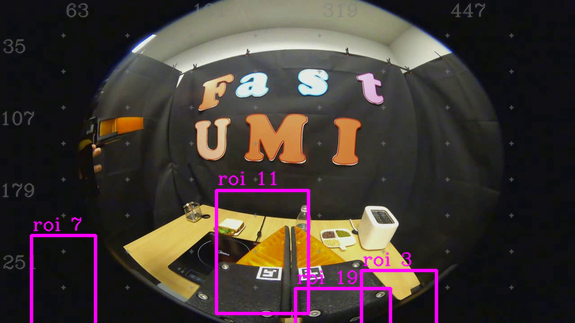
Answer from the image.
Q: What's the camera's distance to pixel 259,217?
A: about 76.3 centimeters
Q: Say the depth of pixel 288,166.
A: about 81.5 centimeters
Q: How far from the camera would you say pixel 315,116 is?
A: about 76.2 centimeters
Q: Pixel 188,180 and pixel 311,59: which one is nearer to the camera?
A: pixel 311,59
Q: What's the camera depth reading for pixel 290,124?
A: about 77.9 centimeters
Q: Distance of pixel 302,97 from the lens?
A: about 74.9 centimeters
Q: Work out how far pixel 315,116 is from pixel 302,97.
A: about 14.9 centimeters
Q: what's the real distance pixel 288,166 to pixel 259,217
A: about 37.3 centimeters
